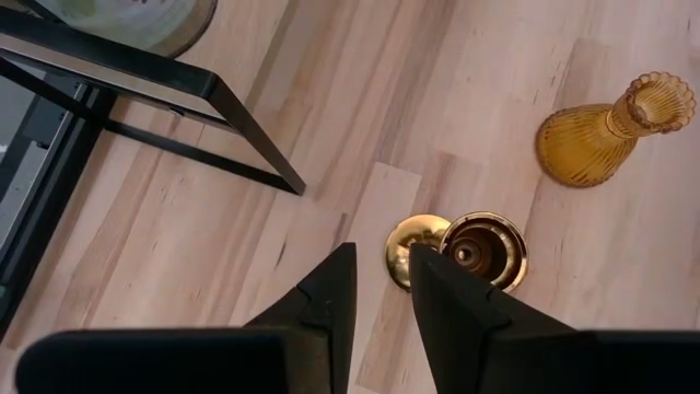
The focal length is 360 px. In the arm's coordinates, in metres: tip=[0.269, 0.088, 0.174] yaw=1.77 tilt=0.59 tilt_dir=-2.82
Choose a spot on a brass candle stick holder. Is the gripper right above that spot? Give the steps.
Brass candle stick holder: at (479, 240)
Going straight down, the gripper lands at: (384, 277)
Offset right in the picture ≈ 0.038 m
Offset up in the picture ≈ 0.011 m
Picture right, in the arm's axes = (cos(yaw), sin(yaw)) = (cos(1.77), sin(1.77)) = (-0.198, 0.980)
Picture up, in the arm's axes = (-sin(yaw), cos(yaw)) = (-0.980, -0.198)
Move = offset right × picture right + offset up × picture up = 0.038 × (-0.198, 0.980) + 0.011 × (-0.980, -0.198) = (-0.018, 0.035) m
Goal = tip + move = (0.269, 0.088) + (-0.018, 0.035) = (0.251, 0.123) m
Distance to move = √((-0.018)² + 0.035²) = 0.039 m
Lined up (within 0.02 m)? 0.039 ≥ 0.02, so no
